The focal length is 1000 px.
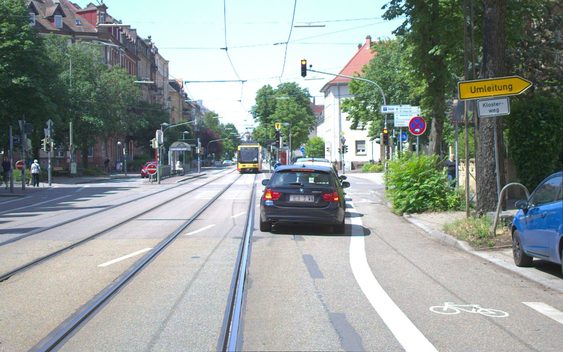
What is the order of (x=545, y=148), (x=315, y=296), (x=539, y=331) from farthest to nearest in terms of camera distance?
(x=545, y=148) → (x=315, y=296) → (x=539, y=331)

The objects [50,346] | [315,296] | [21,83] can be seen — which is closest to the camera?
[50,346]

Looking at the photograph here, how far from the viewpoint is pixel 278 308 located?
1036 cm

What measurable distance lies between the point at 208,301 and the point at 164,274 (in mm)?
2580

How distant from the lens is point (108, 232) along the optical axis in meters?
21.1

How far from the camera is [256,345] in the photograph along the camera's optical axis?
819cm

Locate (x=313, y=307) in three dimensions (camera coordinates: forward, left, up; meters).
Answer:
(10.31, -0.35, -1.38)

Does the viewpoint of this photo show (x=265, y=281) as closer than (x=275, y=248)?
Yes

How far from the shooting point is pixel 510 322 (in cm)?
979

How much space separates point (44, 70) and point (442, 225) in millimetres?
53845

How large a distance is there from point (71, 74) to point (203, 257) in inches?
2537

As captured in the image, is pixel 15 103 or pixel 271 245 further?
pixel 15 103

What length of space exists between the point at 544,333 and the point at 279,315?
2525 mm

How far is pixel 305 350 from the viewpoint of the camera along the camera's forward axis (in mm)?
7951

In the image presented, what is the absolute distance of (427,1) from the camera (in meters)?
28.7

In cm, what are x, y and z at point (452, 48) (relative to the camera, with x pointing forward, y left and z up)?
(2712, -465, 332)

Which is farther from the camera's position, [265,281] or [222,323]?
[265,281]

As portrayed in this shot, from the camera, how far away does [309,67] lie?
50.0 meters

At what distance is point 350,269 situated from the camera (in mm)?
13963

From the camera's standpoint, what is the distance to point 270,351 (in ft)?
26.2

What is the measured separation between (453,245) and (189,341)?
1167cm

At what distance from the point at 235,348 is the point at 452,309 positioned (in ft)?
10.3

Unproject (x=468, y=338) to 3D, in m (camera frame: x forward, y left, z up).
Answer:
(8.73, -1.64, -1.43)
